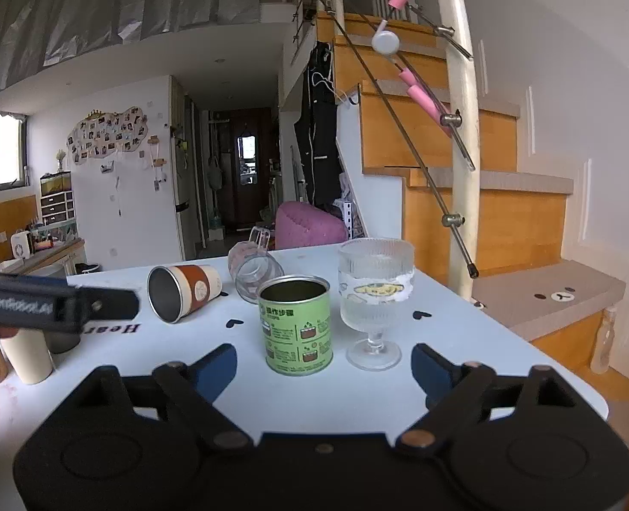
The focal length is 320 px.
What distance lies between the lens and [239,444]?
0.169 feet

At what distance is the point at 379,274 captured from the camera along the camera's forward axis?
270mm

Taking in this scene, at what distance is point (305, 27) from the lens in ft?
5.108

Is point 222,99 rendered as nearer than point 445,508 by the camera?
No

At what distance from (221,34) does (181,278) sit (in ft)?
7.138

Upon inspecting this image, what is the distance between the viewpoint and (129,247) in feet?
9.200

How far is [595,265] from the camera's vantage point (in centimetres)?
64.5

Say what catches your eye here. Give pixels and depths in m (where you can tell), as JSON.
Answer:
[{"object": "orange-and-white cup", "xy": [183, 287], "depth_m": 0.417}, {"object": "glass mug", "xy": [254, 274]}, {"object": "green tin cup", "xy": [296, 325], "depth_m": 0.293}, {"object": "cream tumbler", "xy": [29, 355]}]

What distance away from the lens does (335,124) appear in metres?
1.058

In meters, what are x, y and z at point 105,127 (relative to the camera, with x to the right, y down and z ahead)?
(-2.059, -1.277, 2.452)

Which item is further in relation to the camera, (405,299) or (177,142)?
(177,142)

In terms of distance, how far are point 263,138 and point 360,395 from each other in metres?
4.792

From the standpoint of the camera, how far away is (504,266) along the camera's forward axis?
726 mm

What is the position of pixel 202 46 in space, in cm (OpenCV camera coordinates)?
(-87.5, -161.4, 195.4)

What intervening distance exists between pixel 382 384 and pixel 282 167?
115.79 inches

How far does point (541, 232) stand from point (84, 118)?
3.631 metres

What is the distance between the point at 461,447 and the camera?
4.7 centimetres

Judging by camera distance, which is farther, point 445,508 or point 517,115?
point 517,115
